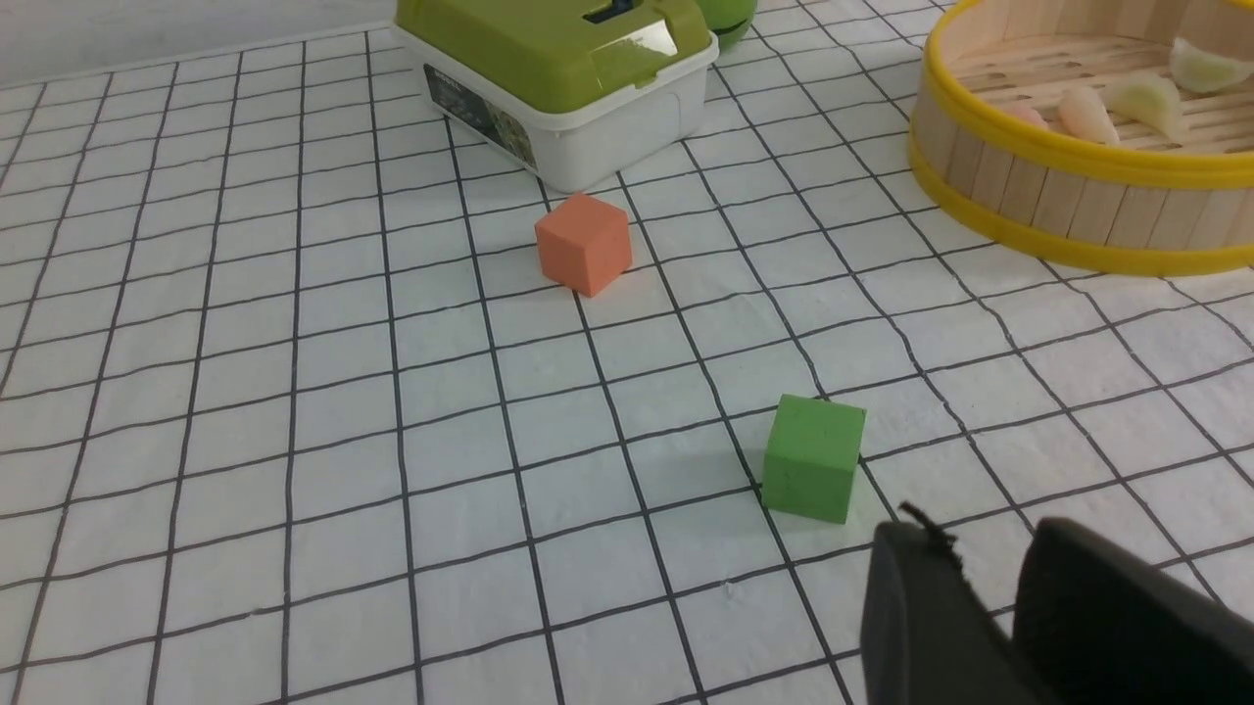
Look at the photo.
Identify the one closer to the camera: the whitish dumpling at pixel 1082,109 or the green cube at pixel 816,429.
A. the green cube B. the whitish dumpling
A. the green cube
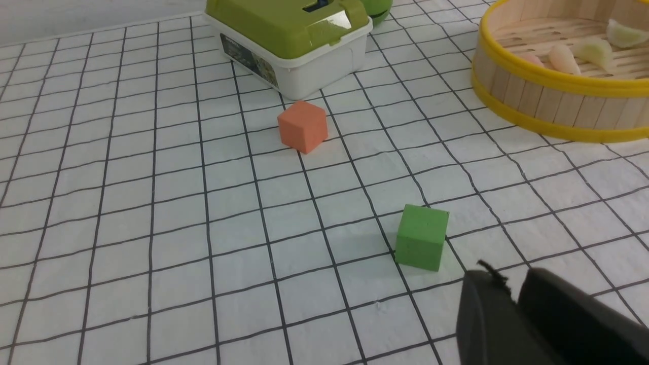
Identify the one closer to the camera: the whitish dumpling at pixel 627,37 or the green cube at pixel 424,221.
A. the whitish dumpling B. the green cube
B. the green cube
